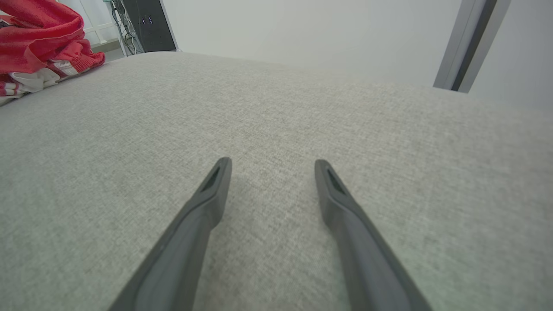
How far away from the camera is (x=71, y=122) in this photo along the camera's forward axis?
7.47 inches

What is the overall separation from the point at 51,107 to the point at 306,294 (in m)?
0.33

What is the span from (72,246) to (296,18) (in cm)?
61.6

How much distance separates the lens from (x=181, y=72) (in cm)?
27.8

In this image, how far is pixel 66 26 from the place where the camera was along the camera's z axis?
12.34 inches

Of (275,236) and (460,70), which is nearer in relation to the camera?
(275,236)

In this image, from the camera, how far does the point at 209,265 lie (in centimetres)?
8.1

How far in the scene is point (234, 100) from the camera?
193mm

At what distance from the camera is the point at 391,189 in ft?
0.33

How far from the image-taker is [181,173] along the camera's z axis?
12.2 centimetres

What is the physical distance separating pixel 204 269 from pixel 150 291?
0.03 m

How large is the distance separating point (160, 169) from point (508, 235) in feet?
0.56

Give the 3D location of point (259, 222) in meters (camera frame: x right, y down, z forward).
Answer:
(-0.007, 0.031, 0.094)

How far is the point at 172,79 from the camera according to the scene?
0.839 ft

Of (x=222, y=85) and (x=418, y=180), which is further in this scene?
(x=222, y=85)

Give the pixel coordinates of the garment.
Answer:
(39, 34)

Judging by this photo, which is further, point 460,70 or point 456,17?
point 460,70

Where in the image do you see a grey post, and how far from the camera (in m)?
(471, 43), 0.377 m

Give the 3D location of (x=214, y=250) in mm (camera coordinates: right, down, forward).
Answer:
(-25, 39, 86)
